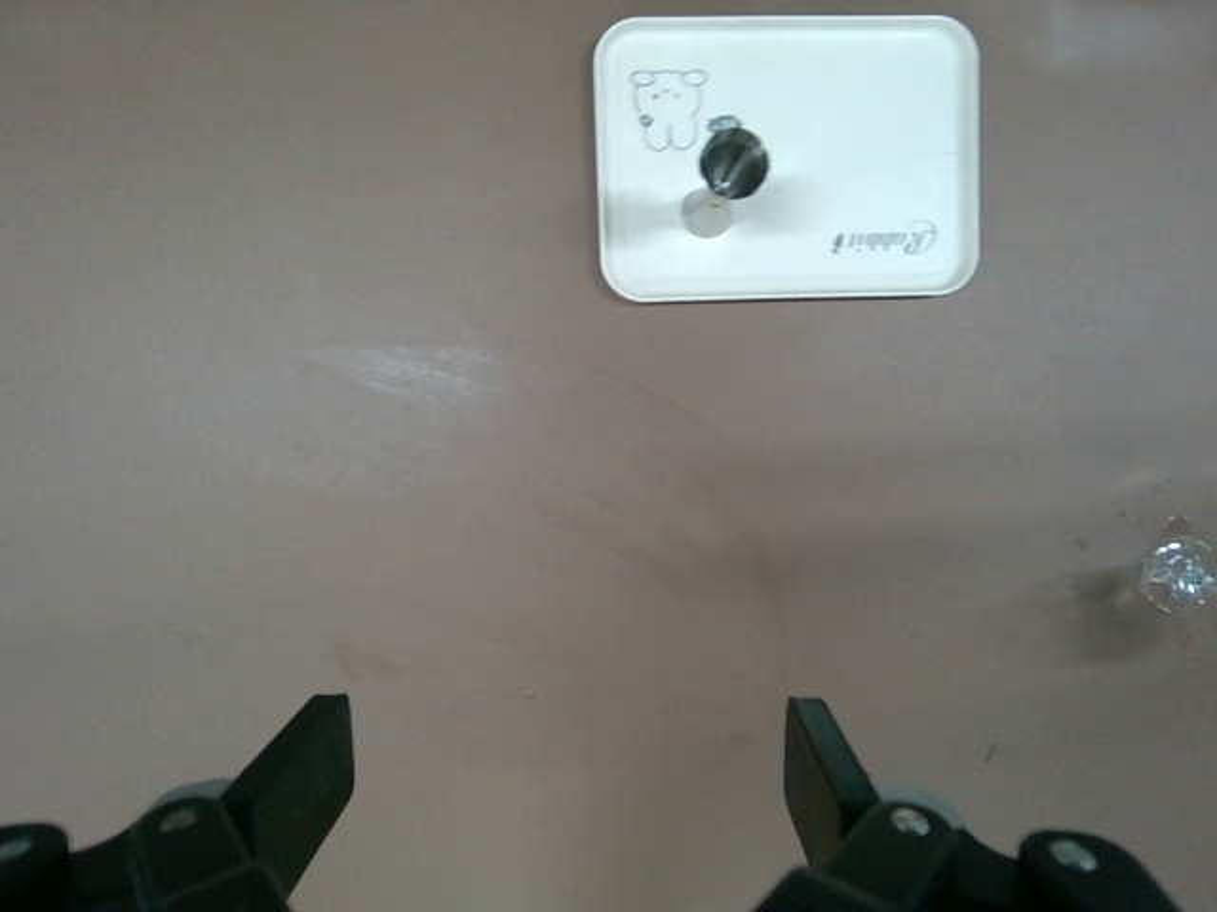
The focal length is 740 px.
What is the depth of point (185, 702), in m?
0.603
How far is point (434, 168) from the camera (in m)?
0.581
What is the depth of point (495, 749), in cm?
61.8
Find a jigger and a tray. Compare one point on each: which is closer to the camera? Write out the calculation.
Jigger: at (725, 166), depth ≈ 47.7 cm
Tray: at (856, 114), depth ≈ 59.3 cm
Depths: 47.7 < 59.3
Closer: jigger
